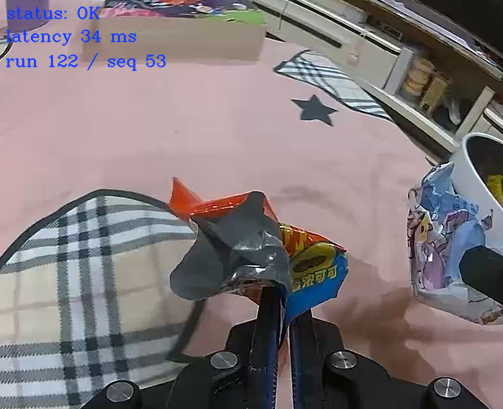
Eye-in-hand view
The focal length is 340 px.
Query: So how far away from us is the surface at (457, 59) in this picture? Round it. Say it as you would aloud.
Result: One hundred three centimetres.
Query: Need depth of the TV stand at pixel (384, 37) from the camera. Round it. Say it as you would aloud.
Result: One hundred nineteen centimetres.
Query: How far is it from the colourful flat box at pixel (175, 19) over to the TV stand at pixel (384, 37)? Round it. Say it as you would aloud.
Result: One hundred twenty-one centimetres.
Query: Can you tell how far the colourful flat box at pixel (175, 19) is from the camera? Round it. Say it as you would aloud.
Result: Twenty-nine centimetres.
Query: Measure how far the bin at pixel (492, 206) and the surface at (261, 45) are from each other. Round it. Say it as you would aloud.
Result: Twenty-eight centimetres.
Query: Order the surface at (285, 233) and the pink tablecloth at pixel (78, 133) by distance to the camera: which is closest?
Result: The surface at (285, 233).
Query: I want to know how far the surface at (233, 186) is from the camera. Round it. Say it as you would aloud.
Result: Twenty-one centimetres.
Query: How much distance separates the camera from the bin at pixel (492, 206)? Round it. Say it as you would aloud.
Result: Twenty-two centimetres.
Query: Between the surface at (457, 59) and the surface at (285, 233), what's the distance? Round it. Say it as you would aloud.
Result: One hundred thirty-two centimetres.
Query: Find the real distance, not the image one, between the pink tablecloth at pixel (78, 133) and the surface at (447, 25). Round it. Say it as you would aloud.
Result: One hundred forty-six centimetres.
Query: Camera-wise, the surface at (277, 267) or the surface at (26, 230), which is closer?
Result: The surface at (277, 267).
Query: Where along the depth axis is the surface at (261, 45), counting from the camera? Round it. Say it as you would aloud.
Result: Thirty-four centimetres.
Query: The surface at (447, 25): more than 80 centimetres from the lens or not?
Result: Yes.
